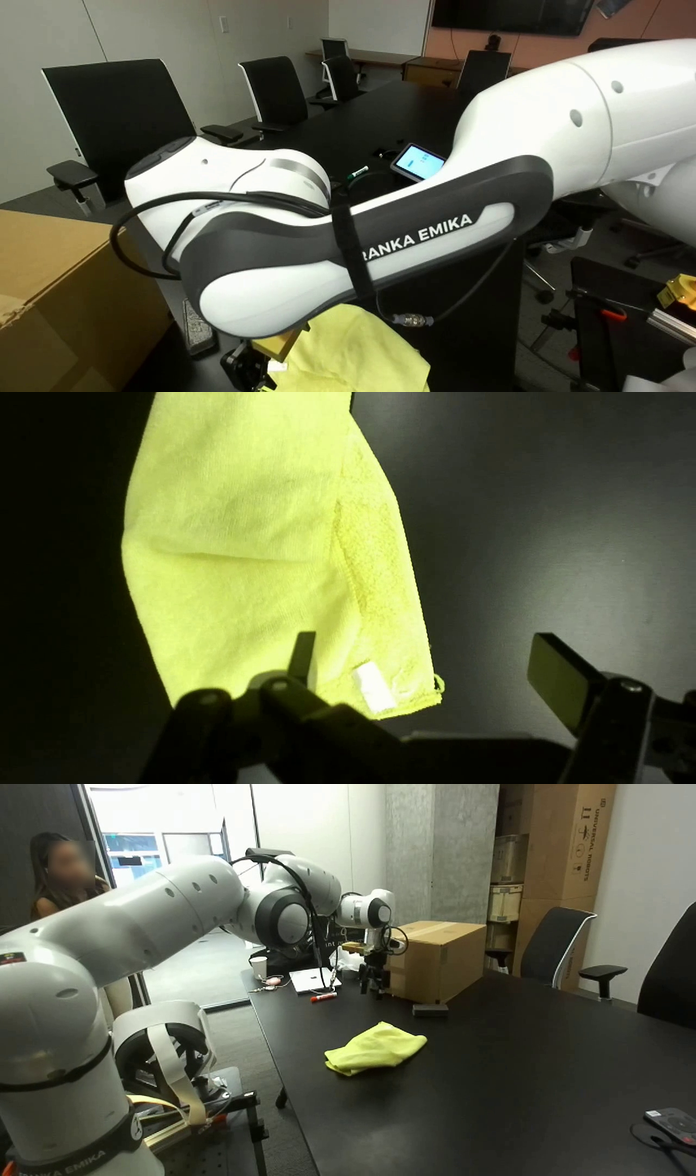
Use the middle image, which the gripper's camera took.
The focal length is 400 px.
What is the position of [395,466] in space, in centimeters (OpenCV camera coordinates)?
(3.2, -8.5, 27.7)

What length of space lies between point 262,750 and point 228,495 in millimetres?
191

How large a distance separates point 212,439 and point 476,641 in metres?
0.227

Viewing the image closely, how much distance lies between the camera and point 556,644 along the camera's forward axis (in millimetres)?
144

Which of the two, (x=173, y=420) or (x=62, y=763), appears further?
(x=62, y=763)

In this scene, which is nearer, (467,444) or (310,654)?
(310,654)

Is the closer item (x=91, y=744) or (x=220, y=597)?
(x=220, y=597)

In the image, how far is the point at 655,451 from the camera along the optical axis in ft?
0.861

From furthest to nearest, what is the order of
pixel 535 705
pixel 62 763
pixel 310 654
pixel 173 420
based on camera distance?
pixel 62 763 → pixel 535 705 → pixel 173 420 → pixel 310 654

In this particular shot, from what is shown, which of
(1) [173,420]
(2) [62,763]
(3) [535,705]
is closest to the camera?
(1) [173,420]

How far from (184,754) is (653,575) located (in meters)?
0.309

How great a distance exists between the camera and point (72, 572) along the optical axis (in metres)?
0.306

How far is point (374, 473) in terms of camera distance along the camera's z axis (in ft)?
0.882

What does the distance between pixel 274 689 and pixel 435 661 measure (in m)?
0.201

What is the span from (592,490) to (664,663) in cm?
13.3

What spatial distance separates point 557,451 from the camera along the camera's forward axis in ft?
0.878

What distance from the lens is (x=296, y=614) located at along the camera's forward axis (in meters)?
0.280

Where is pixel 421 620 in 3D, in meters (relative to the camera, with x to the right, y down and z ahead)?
(0.051, 0.021, 0.280)

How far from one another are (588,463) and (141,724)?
1.249ft

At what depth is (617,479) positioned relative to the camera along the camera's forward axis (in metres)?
0.267

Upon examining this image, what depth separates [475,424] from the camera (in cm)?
26.9

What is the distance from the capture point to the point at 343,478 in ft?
0.879

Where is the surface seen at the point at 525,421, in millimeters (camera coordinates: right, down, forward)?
(118, -113, 267)
